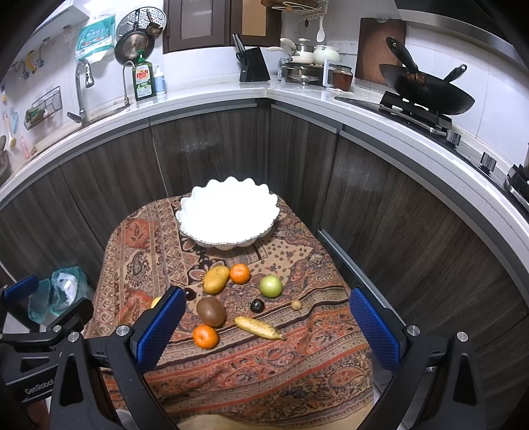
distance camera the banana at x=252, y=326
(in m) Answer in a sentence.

The camera sees the banana at x=252, y=326 at a depth of 0.354 m.

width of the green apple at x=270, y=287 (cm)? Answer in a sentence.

A grasp on the green apple at x=270, y=287 requires a jaw opening of about 4.9 cm.

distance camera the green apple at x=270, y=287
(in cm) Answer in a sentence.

The distance between the lens and the green apple at x=270, y=287 is 40.5 cm.

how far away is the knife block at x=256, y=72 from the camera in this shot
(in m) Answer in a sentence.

Seen from the camera, the knife block at x=256, y=72 lies at a depth of 0.923 m.

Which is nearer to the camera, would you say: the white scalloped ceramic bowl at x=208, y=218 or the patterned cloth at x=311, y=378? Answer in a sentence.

Comparing the white scalloped ceramic bowl at x=208, y=218 with the patterned cloth at x=311, y=378, the nearer to the camera is the patterned cloth.

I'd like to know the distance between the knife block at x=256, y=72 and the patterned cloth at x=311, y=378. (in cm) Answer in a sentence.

A string stretched from the knife block at x=256, y=72 to the patterned cloth at x=311, y=378 would measure 131.5 cm.

